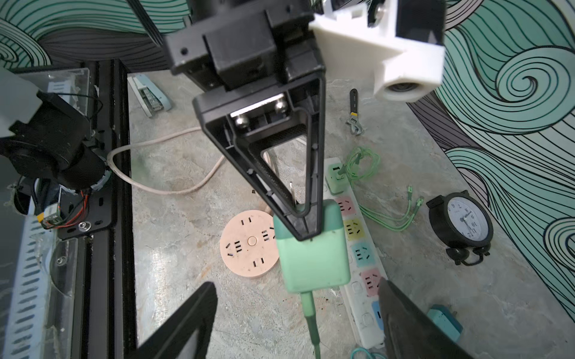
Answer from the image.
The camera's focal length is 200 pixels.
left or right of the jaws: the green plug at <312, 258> My answer: right.
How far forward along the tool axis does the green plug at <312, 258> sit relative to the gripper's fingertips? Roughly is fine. Looks like 2 cm.
